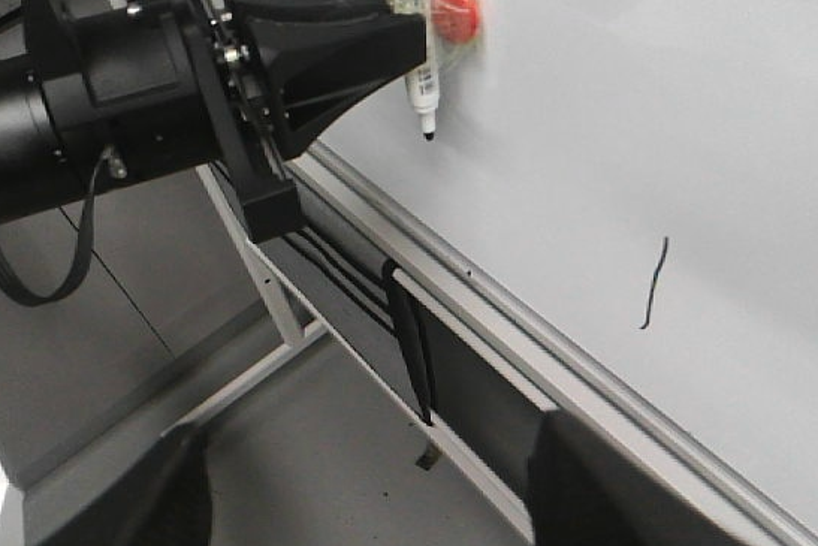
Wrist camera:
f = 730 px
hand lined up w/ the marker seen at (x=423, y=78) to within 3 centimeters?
nope

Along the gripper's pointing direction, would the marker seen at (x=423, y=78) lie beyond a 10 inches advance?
nope

